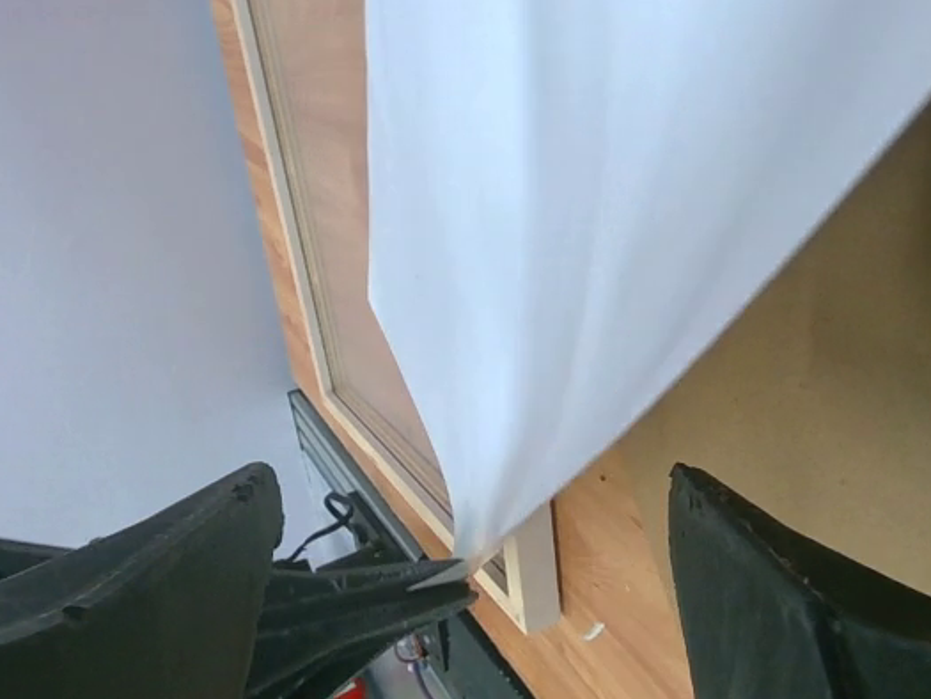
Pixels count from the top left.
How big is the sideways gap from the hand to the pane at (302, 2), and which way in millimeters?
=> 111 to the left
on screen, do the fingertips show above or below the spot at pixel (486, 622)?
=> above
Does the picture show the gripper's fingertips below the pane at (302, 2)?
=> yes
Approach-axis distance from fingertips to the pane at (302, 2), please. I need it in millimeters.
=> 384
